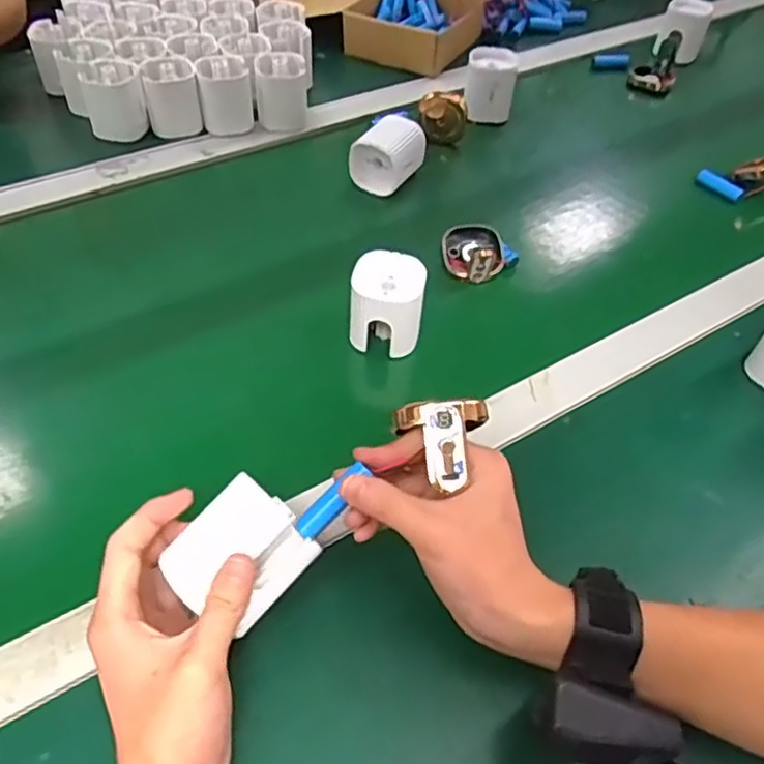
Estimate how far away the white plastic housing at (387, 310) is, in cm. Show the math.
Opposite edges: (391, 251), (392, 359)
Actual size ~ 8.5 cm
Size in pixels = sqrt((392 - 391)**2 + (359 - 251)**2) = 108 px
Focal length ~ 680 px
Depth = focal length * actual size / size in pixels = 680 * 8.5 / 108 = 53.5 cm
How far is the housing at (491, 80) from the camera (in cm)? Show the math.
Opposite edges: (495, 46), (485, 123)
Actual size ~ 9.1 cm
Size in pixels = sqrt((495 - 485)**2 + (123 - 46)**2) = 78 px
Depth = focal length * actual size / size in pixels = 680 * 9.1 / 78 = 79.3 cm
